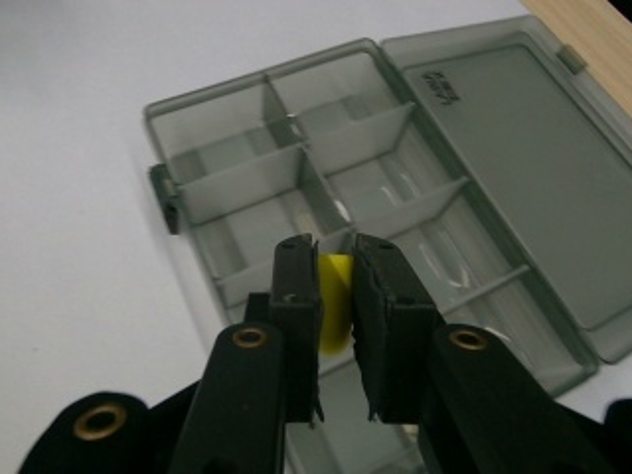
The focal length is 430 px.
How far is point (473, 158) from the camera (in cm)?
24.6
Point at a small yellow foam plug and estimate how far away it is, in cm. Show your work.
Pixel: (334, 263)
Endpoints: (335, 255), (335, 352)
Size in pixels = 352 - 255 = 97 px
Real size ≈ 2.1 cm
Distance from the camera = focal length * real size / size in pixels = 430 * 2.1 / 97 = 9.3 cm
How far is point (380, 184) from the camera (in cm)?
24.5
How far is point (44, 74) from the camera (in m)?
0.27
